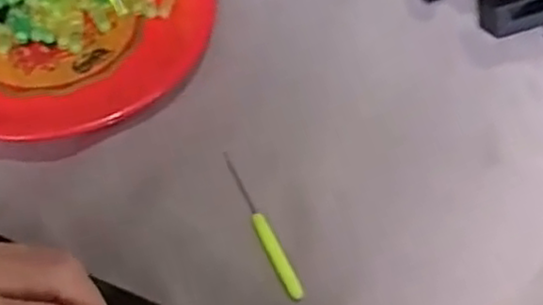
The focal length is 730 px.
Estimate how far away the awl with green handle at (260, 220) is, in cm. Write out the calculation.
Edge pixels: (223, 154), (300, 300)
Actual size ≈ 10.6 cm
Size in pixels = sqrt((300 - 223)^2 + (300 - 154)^2) = 165 px
Distance from the camera = focal length * actual size / size in pixels = 730 * 10.6 / 165 = 46.9 cm
